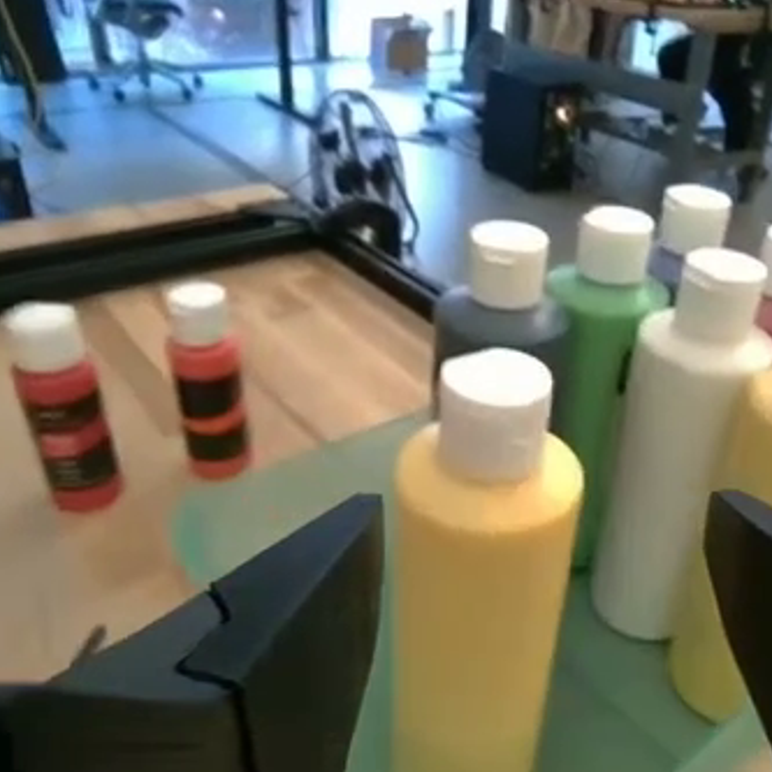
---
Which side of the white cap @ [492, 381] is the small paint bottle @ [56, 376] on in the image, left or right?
left
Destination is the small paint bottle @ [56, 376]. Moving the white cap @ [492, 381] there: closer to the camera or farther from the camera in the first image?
farther
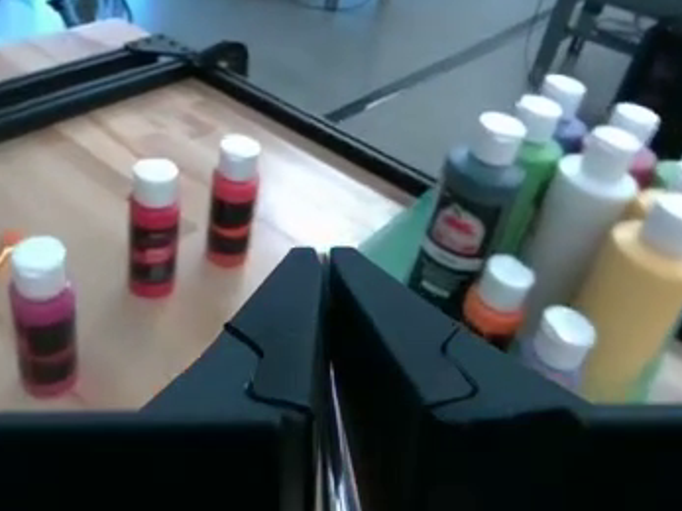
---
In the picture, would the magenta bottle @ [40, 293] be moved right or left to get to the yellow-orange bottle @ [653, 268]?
right
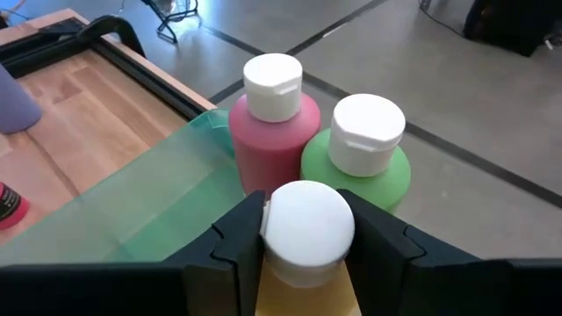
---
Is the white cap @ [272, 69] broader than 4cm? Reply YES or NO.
NO
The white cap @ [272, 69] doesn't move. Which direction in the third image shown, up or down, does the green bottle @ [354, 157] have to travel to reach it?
up
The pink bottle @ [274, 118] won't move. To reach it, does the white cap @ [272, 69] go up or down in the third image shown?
down
